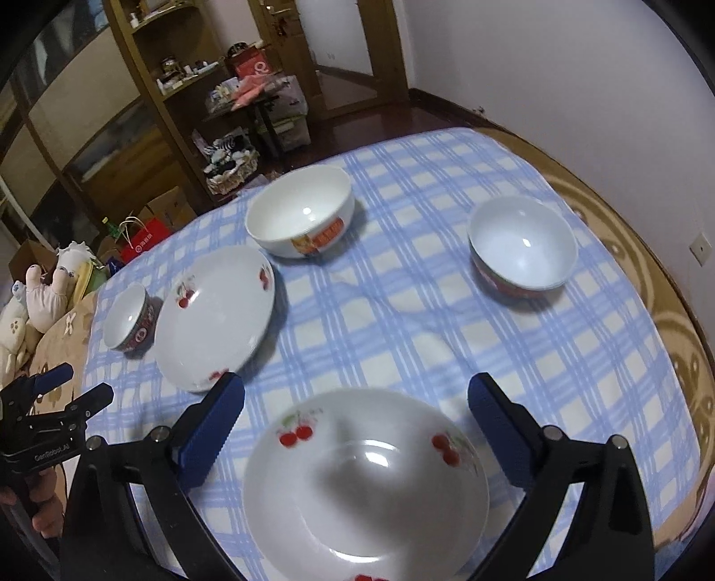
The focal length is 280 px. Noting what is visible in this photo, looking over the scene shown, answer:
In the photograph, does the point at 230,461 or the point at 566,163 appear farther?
the point at 566,163

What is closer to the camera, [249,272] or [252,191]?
[249,272]

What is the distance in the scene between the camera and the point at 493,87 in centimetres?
98.7

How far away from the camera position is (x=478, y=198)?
1.023ft

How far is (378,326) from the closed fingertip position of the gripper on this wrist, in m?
0.116

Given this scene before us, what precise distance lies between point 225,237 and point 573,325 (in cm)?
46.4

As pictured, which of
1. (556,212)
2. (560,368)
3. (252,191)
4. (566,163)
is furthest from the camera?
(566,163)

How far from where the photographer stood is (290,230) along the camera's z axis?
348mm

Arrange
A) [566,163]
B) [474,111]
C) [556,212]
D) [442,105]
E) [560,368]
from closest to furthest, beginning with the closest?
[560,368] → [556,212] → [566,163] → [474,111] → [442,105]

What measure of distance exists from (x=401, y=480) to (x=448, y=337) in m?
0.128

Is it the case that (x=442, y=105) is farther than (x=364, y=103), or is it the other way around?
(x=364, y=103)

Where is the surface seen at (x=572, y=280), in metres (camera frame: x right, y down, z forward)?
(0.232, -0.017, 0.229)

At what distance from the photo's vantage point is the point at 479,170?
0.346 meters

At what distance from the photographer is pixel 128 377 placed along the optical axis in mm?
292

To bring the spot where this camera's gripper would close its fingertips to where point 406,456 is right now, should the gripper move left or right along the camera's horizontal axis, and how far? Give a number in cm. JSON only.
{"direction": "right", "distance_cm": 3.8}

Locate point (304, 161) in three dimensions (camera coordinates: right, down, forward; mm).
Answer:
(-286, -745, 1369)

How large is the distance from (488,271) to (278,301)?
213 millimetres

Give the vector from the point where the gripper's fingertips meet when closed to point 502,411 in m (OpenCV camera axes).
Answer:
(0.048, 0.002, -0.052)

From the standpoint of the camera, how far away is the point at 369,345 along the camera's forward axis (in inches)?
9.49

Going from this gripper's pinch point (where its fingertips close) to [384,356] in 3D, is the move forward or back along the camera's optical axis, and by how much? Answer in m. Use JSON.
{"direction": "forward", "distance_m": 0.105}

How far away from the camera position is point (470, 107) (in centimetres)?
125.0

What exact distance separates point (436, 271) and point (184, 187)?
1445 millimetres

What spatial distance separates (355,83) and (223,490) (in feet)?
7.590

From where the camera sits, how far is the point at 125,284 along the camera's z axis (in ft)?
1.359

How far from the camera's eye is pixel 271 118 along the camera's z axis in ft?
4.021

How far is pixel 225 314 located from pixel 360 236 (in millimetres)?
188

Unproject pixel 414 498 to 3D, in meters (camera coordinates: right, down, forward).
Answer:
(0.045, 0.156, 0.169)
